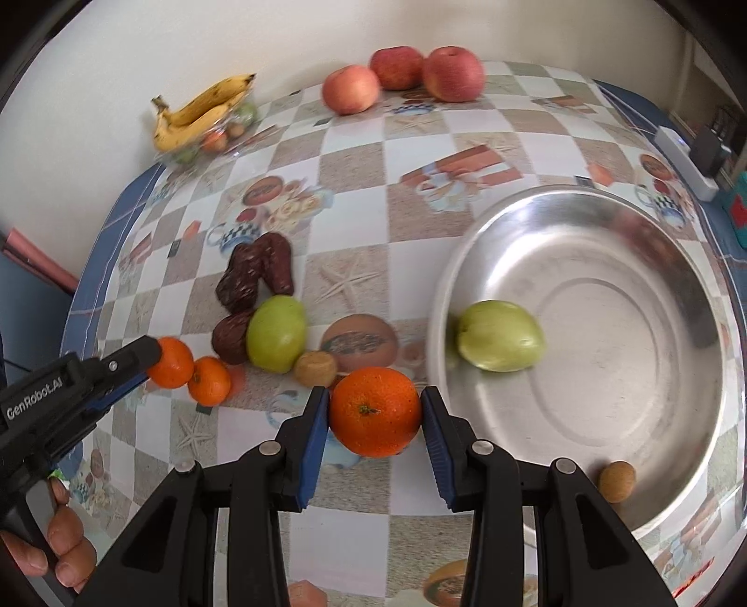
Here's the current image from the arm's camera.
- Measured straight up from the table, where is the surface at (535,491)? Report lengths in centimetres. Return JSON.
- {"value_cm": 8.4}
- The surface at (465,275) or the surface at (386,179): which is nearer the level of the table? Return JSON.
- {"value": "surface at (386,179)"}
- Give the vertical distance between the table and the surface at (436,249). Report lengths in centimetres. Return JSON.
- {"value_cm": 0.0}
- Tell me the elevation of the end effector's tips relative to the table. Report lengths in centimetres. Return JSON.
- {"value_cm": 3.5}
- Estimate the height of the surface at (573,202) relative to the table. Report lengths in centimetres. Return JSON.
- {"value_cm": 2.5}
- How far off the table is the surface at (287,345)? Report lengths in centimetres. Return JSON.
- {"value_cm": 2.5}
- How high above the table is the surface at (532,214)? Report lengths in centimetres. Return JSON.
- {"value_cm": 2.2}
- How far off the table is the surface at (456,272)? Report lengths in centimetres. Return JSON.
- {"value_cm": 2.9}
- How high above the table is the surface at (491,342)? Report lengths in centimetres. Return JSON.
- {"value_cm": 3.2}
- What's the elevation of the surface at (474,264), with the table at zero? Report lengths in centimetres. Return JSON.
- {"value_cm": 2.2}
